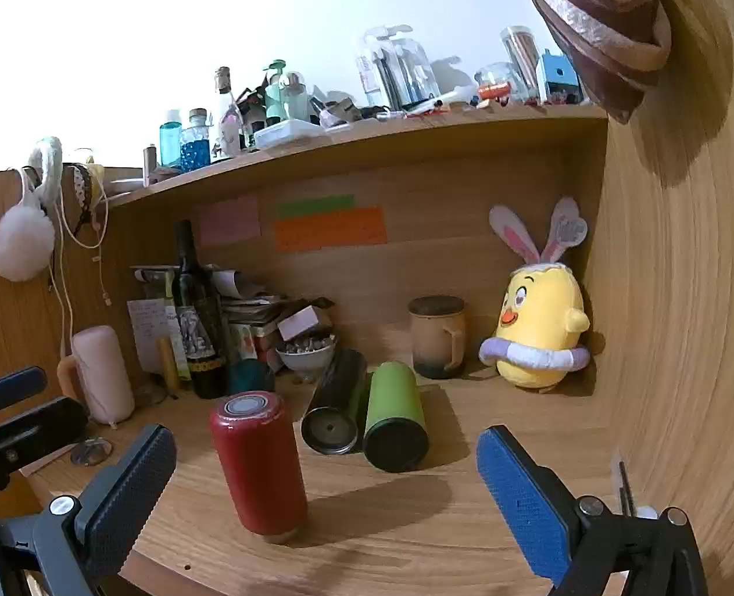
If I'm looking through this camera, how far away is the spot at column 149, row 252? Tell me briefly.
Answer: About 63.8 cm from the camera.
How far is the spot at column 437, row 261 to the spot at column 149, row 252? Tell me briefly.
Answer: Best guess: 56.5 cm.
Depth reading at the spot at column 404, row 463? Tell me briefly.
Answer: Estimated at 33.7 cm.
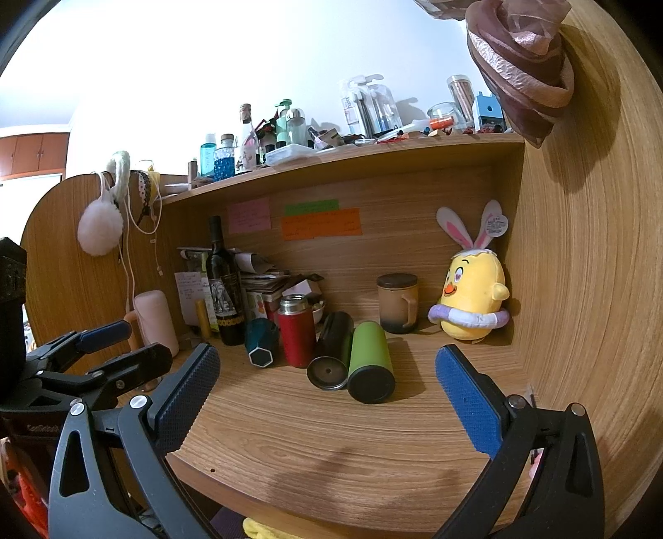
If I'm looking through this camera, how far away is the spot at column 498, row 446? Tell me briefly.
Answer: About 5.1 cm from the camera.
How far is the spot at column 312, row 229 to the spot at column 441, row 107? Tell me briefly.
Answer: Best guess: 41.8 cm.
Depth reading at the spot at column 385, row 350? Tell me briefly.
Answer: Estimated at 38.2 cm.
